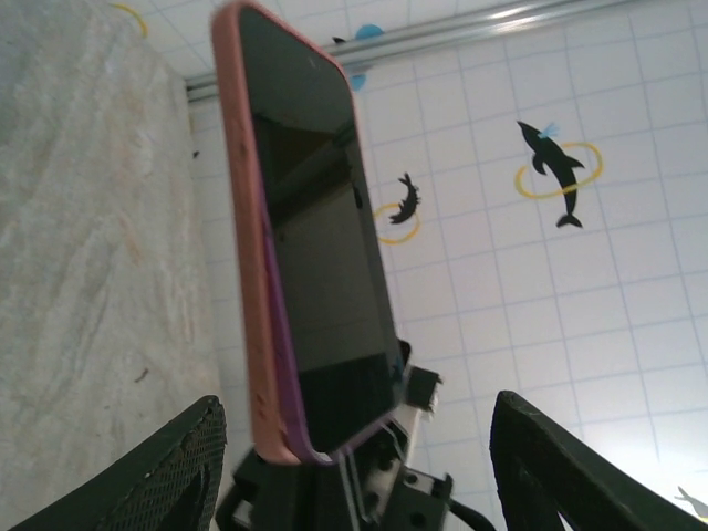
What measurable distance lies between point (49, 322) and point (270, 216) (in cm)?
32.4

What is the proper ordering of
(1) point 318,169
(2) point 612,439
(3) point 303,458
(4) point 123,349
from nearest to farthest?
(3) point 303,458 < (1) point 318,169 < (4) point 123,349 < (2) point 612,439

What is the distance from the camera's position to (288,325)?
12.6 cm

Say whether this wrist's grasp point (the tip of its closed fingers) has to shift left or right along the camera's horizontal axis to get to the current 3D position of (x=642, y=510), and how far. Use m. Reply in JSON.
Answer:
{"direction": "right", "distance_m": 0.034}

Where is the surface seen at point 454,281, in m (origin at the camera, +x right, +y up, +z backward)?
(0.159, -0.022, -0.681)

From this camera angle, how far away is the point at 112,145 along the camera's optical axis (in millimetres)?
475

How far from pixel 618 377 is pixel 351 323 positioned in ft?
2.10

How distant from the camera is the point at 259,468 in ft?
0.71

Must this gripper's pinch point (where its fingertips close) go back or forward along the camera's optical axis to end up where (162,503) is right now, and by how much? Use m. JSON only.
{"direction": "back", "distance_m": 0.029}

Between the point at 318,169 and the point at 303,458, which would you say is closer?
the point at 303,458

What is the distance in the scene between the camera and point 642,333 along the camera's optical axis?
64.2 centimetres

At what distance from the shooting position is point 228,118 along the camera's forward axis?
0.407ft

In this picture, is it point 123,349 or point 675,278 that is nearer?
point 123,349

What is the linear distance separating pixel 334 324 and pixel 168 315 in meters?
0.44

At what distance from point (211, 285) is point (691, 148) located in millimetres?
783

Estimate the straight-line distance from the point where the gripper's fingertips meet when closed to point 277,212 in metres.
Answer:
0.07

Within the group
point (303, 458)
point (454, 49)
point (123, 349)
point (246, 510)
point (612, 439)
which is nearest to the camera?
point (303, 458)

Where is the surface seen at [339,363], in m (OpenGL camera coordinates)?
(-0.005, -0.033, -0.148)

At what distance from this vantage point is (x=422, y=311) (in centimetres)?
68.4

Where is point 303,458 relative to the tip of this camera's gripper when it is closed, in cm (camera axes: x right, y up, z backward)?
(-1.6, -2.3, -3.1)

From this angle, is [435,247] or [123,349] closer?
[123,349]

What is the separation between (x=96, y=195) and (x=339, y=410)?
407mm

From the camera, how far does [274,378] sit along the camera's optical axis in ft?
0.41

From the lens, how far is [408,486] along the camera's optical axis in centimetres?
20.8

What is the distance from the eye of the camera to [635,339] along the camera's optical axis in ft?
2.11

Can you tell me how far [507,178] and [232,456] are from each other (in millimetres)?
620

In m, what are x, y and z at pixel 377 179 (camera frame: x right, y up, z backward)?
(0.041, 0.143, -0.708)
